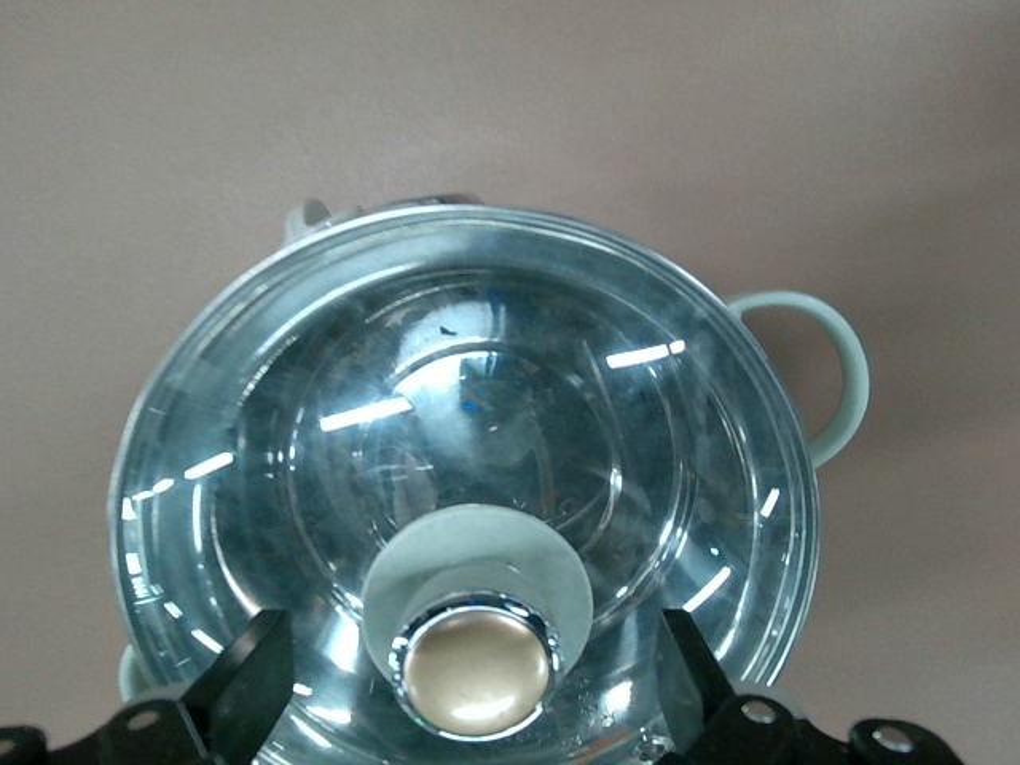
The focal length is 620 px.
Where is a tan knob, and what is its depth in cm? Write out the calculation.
Pixel: (474, 676)
Endpoints: (402, 673), (550, 673)
Apparent span = 550 - 402 = 148 px
True span ≈ 3.8 cm
Depth = focal length · true span / apparent span = 620 · 3.8 / 148 = 15.9 cm
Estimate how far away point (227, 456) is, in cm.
22.4
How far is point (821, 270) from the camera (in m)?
0.331
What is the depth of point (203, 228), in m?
0.318
